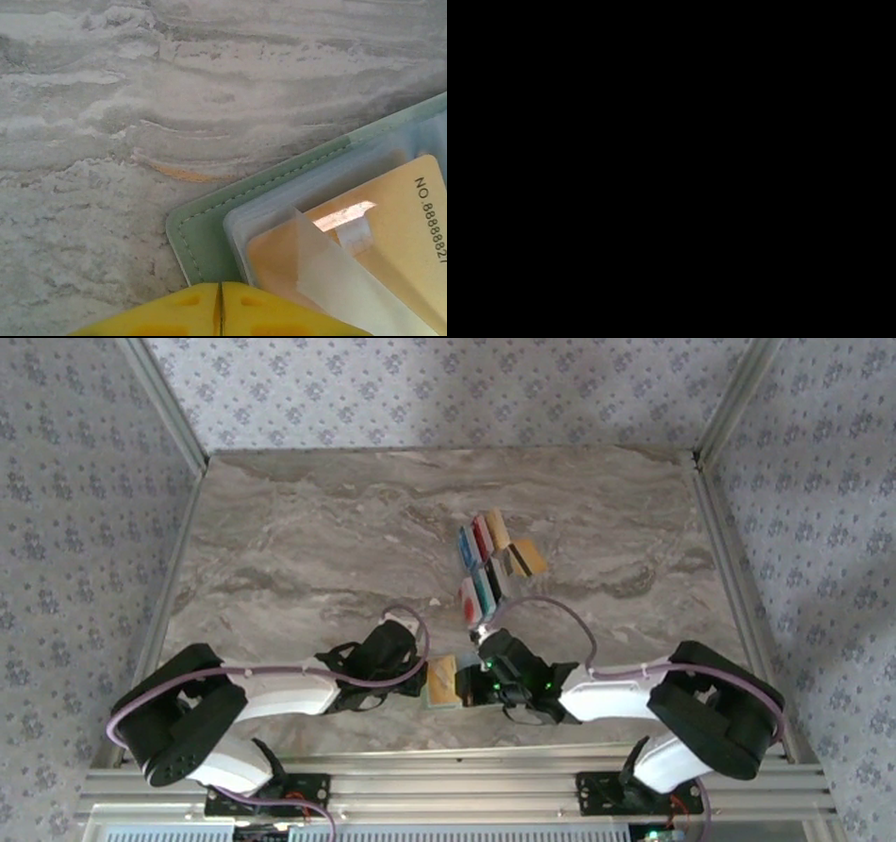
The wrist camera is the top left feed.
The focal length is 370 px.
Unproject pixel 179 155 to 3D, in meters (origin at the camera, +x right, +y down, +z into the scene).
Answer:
(-0.012, -0.003, 0.097)

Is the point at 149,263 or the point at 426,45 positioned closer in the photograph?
the point at 149,263

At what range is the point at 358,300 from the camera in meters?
0.094

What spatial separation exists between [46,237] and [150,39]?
5.6cm

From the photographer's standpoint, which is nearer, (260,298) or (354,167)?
(260,298)

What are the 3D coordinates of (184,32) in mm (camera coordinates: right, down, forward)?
(-11, -37, 101)

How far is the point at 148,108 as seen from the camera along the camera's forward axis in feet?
0.312

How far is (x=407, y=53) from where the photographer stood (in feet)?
0.422

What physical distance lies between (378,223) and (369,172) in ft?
0.056

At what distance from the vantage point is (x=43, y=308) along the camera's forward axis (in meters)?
0.083

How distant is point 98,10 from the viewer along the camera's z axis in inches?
3.66

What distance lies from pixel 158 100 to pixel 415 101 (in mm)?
89

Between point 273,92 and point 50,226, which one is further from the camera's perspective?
point 273,92

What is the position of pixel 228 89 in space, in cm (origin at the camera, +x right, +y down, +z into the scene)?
(0.1, -2.2, 10.4)

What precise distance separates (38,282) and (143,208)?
1.14 inches

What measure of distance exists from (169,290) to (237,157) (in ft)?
0.129

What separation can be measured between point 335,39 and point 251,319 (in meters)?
0.090

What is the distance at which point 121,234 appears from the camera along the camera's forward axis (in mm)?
90

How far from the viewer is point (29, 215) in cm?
8.3

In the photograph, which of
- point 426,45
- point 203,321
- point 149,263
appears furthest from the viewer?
point 426,45

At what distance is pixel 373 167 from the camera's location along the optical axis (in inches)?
4.18

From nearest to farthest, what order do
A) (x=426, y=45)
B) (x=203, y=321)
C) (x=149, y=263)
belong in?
(x=203, y=321), (x=149, y=263), (x=426, y=45)

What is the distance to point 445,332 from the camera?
0.102 metres
